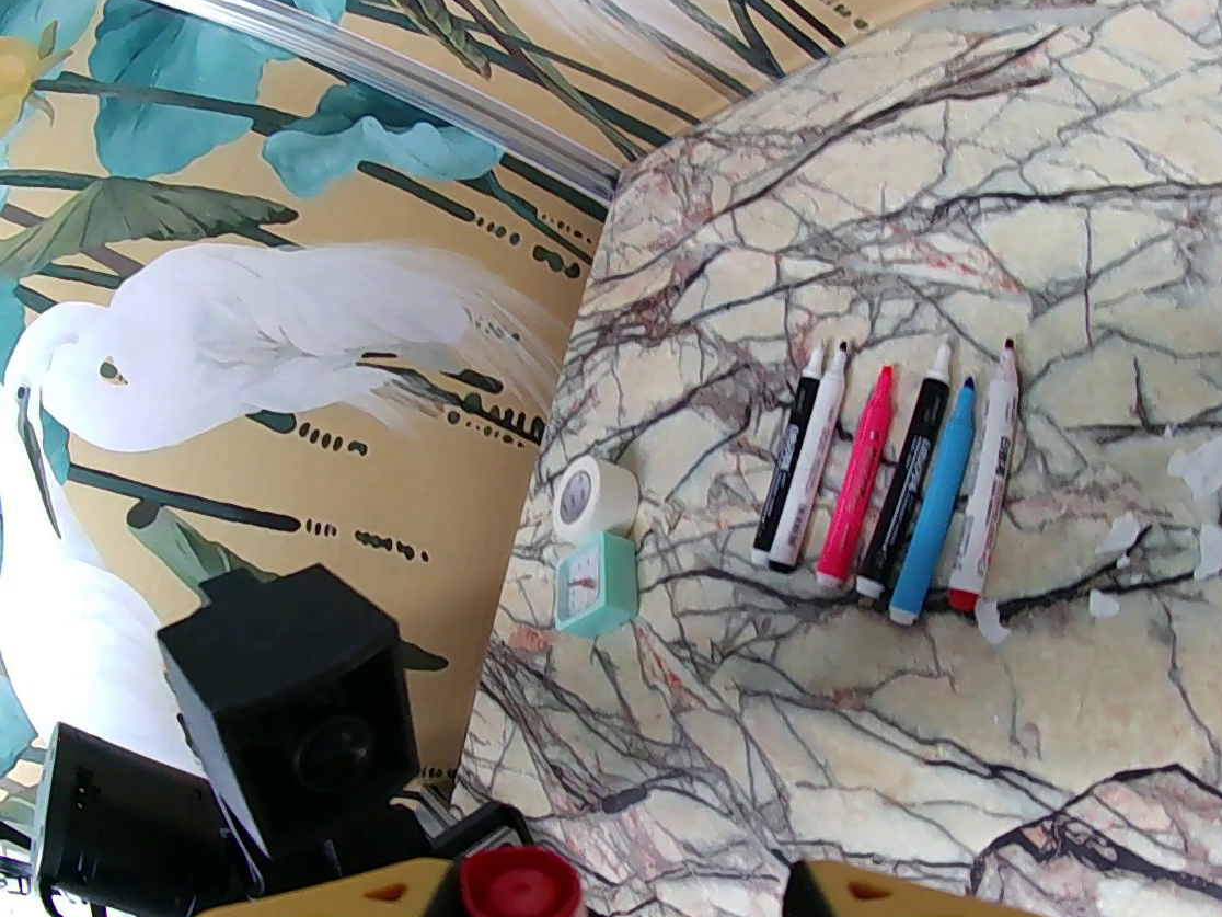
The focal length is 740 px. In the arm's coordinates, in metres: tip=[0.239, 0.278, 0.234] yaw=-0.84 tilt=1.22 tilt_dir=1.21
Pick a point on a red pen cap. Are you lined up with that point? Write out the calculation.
Red pen cap: pixel (522, 896)
Going straight down, the gripper lands at: (1117, 783)
Gap right in the image ~ -0.010 m
Gap up in the image ~ -0.008 m
Image right, in the arm's axes = (cos(yaw), sin(yaw)) = (cos(-0.84), sin(-0.84)) = (0.667, -0.745)
Image up, in the arm's axes = (-sin(yaw), cos(yaw)) = (0.745, 0.667)
Move = gap right * image right + gap up * image up = -0.010 * (0.667, -0.745) + (-0.008) * (0.745, 0.667) = (-0.013, 0.002) m
Goal = tip + move = (0.239, 0.278) + (-0.013, 0.002) = (0.226, 0.280) m
Distance to move = sqrt((-0.013)**2 + 0.002**2) = 0.013 m
Lined up (within 0.02 m)? 0.013 < 0.02, so yes
